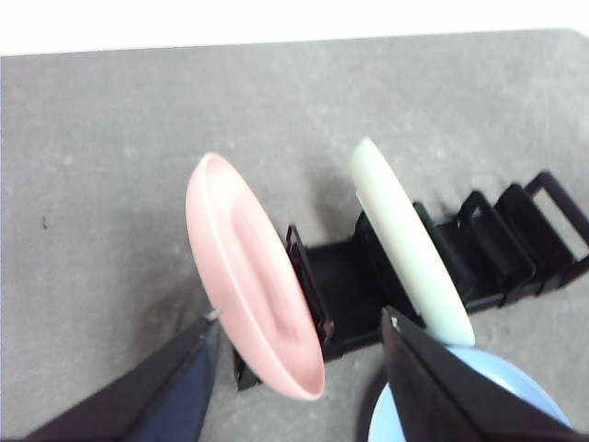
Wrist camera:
After a quarter turn to the right, which edge would the black rack near column 503, row 253 be closer to, the top or bottom?
bottom
Were the photo reflected across its vertical midline, where would the blue plate near column 503, row 373 end up, left or right?
left
